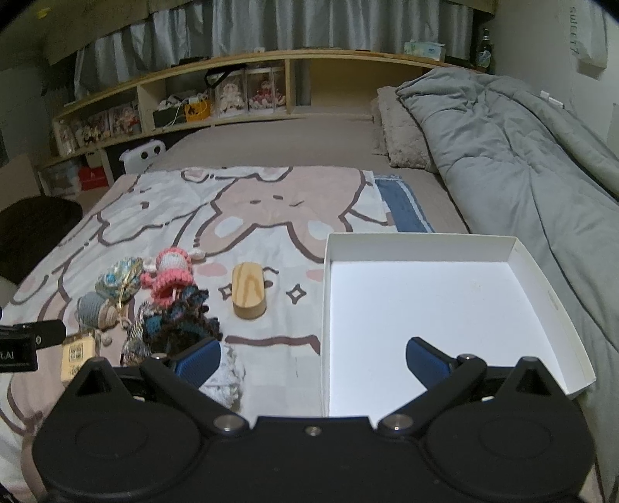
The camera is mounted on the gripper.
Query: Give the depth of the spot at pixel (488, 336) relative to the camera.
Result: About 32.0 cm.
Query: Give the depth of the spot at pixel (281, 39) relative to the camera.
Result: About 108.6 cm.
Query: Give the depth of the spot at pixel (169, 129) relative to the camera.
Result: About 111.2 cm.
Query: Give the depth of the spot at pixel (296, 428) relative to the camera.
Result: About 5.4 cm.
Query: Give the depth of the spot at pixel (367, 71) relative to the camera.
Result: About 114.5 cm.
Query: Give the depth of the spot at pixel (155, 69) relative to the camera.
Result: About 113.1 cm.
